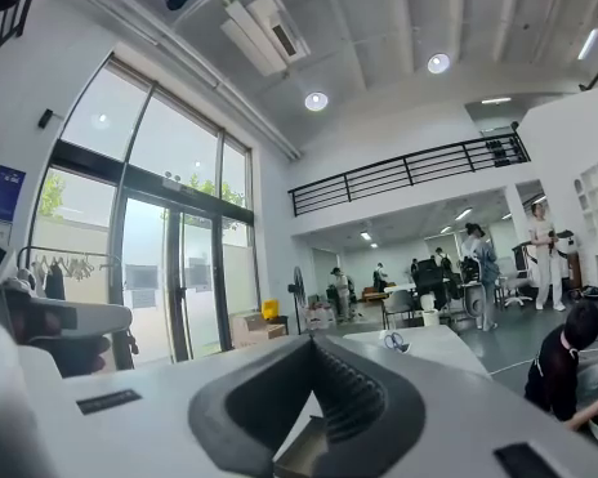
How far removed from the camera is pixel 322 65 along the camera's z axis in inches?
143.96

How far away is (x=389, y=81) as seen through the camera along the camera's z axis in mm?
4056

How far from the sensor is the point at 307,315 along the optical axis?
414.8 cm

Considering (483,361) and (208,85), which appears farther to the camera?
(208,85)

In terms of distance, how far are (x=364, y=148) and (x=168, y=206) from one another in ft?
14.082

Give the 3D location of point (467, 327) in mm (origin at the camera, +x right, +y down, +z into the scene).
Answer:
(2385, 1288, 2047)

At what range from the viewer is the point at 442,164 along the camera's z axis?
11.374 ft

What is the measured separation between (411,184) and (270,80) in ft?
13.601

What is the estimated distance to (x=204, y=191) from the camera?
10.284ft

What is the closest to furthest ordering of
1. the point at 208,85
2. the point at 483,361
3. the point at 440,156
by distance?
the point at 483,361
the point at 208,85
the point at 440,156

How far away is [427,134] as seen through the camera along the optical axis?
3.652 meters

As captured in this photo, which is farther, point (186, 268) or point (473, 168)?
point (473, 168)

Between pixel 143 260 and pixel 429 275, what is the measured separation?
3917 mm

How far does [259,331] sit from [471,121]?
616.2cm

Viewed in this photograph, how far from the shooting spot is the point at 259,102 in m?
4.534

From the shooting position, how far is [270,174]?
4535 mm

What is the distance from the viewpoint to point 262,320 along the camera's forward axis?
3022mm

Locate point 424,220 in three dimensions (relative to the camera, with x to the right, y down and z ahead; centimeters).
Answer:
(346.6, -51.4, 473.0)

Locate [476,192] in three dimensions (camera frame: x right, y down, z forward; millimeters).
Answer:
(3553, -965, 2966)

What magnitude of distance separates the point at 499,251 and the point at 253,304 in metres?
8.718

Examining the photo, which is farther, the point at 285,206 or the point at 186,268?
the point at 285,206

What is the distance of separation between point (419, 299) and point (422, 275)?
385 mm

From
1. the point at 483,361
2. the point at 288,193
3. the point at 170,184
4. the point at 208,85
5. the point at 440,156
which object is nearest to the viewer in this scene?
the point at 483,361
